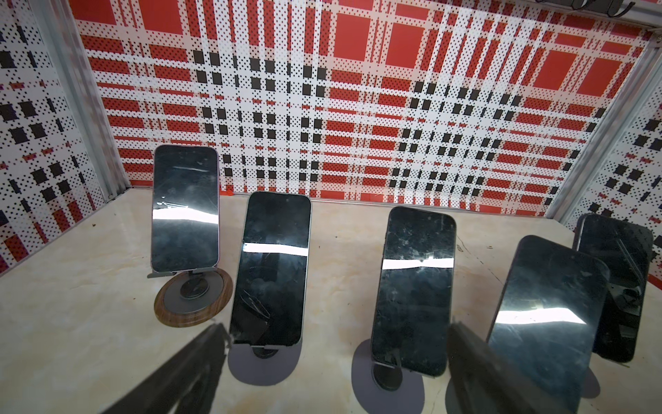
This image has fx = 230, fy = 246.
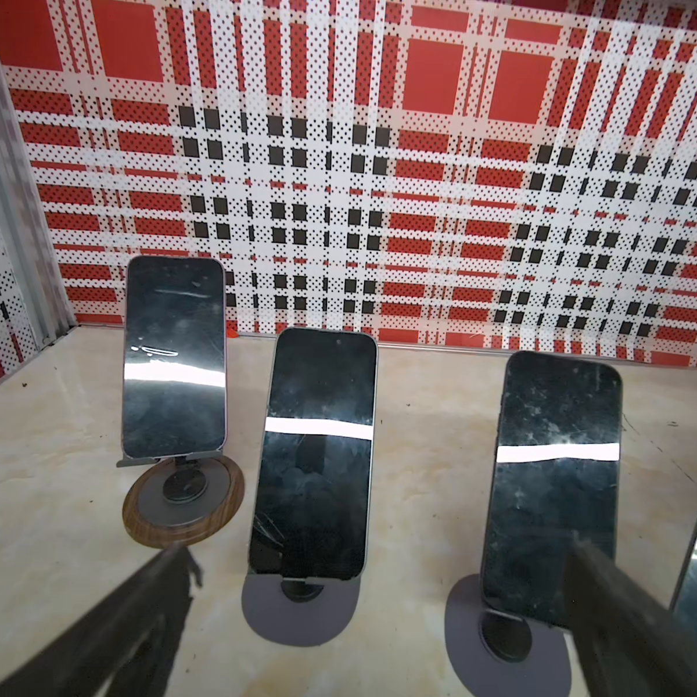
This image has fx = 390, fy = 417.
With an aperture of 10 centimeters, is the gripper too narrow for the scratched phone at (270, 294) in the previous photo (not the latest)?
No.
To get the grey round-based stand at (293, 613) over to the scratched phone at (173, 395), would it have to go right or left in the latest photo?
Left.
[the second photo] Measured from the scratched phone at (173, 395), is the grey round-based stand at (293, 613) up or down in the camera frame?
Down.
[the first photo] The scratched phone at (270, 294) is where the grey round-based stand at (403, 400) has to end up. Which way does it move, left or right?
Left.
